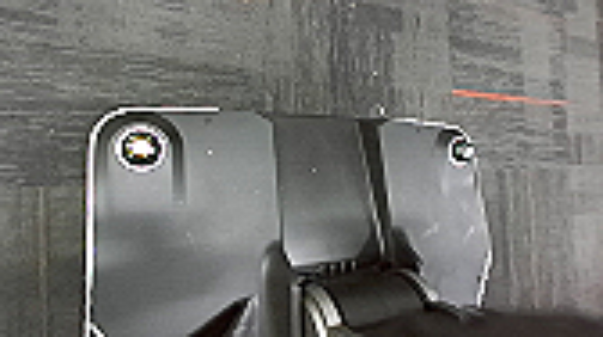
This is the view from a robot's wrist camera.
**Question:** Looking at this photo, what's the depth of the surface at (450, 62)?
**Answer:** I'd estimate 39.8 in.

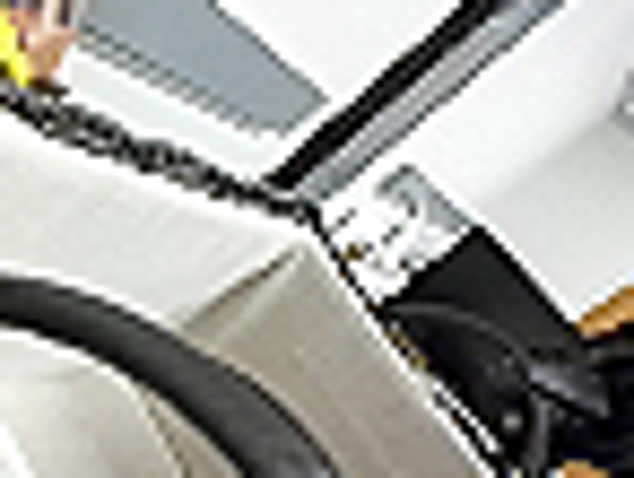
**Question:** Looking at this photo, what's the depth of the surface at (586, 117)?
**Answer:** I'd estimate 144.0 in.

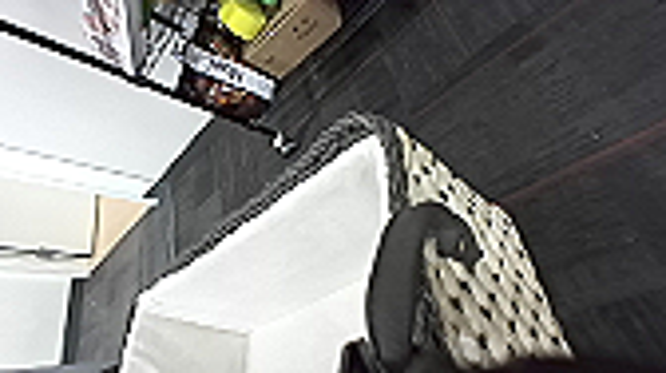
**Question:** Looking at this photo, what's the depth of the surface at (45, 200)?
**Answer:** I'd estimate 109.0 in.

